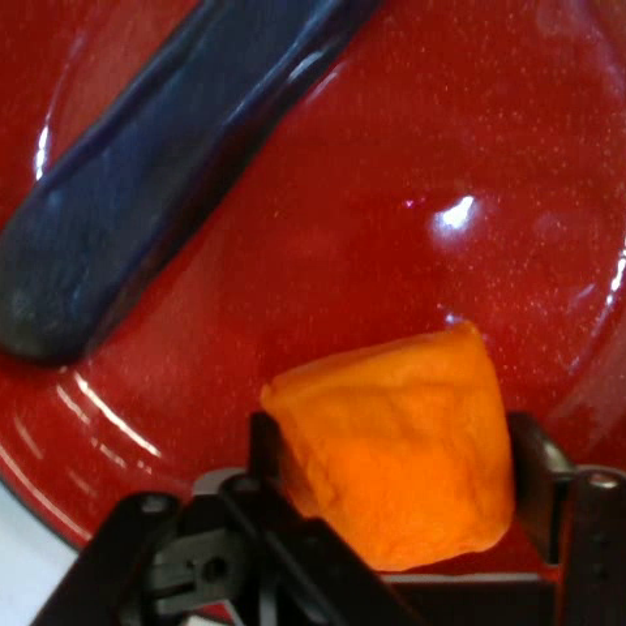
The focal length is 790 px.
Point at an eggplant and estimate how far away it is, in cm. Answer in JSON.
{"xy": [155, 171], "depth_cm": 21.2}
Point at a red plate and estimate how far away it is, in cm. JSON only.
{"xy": [415, 157], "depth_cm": 23.5}
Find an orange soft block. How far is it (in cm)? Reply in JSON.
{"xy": [402, 457], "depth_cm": 16.3}
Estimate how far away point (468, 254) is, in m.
0.237
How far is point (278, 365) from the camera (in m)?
0.248
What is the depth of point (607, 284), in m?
0.233
